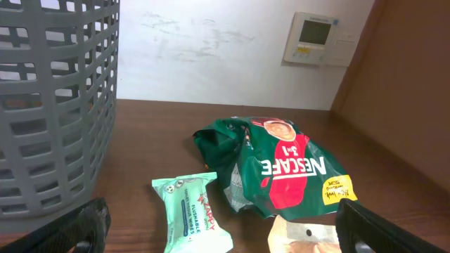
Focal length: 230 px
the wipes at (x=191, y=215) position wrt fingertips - 1 inch left; 5 inches down; 4 inches forward
